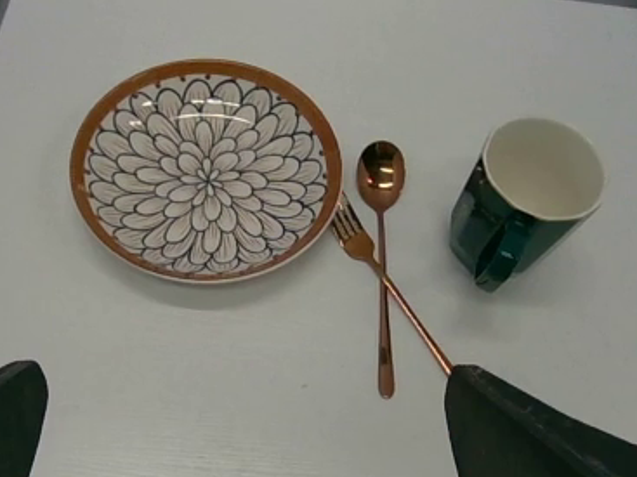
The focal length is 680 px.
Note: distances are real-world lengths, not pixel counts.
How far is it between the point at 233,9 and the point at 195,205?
0.217 m

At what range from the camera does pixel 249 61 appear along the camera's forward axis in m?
0.611

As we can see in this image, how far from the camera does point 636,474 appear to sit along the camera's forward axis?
84mm

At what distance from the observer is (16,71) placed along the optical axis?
577mm

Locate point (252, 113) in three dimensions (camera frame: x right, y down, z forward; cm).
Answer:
(-5.6, -10.3, 57.5)

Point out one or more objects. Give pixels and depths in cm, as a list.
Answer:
- plate [207,169]: 54.9 cm

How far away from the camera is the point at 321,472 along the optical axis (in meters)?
0.440

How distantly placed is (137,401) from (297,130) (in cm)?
25.0

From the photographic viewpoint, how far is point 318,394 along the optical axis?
0.467 m

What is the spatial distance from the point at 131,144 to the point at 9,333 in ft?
0.589

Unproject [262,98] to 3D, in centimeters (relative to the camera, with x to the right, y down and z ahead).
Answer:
(-4.7, -11.5, 57.1)

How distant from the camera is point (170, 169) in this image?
54.5 centimetres

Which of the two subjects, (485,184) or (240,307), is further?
(240,307)

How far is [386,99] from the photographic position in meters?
0.608

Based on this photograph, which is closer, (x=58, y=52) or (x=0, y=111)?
(x=0, y=111)

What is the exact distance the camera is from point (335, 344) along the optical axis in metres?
0.488

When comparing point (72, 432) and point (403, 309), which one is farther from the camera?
point (403, 309)

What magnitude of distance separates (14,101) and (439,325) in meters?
0.391
